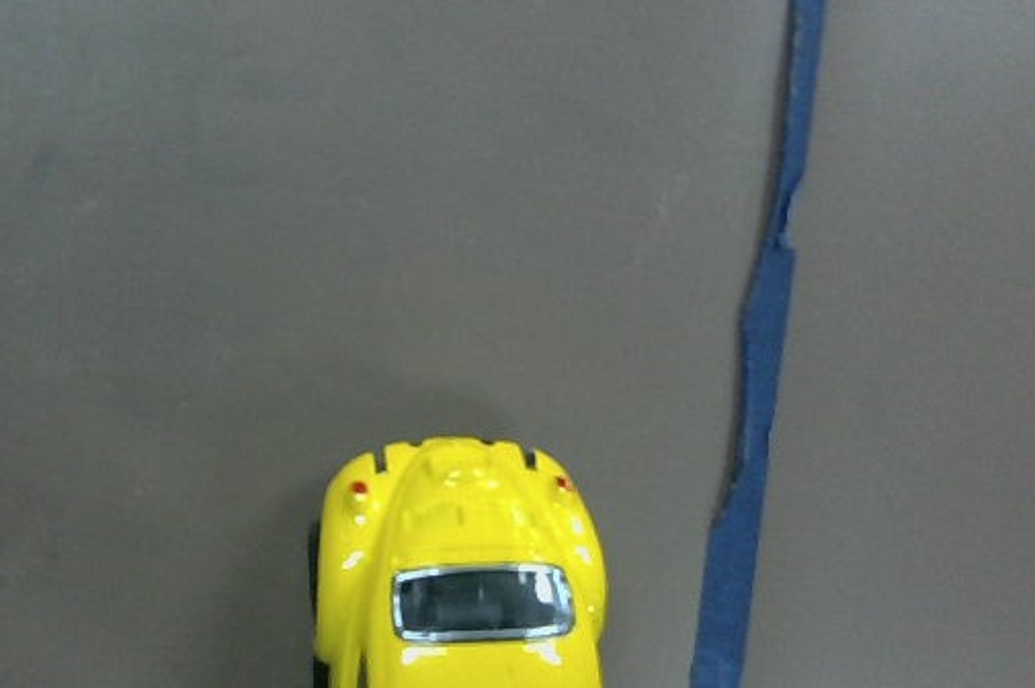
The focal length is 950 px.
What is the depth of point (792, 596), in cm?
17.7
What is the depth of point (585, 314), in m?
0.17
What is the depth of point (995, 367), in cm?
17.6
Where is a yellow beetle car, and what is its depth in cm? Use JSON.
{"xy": [460, 580], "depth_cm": 13.6}
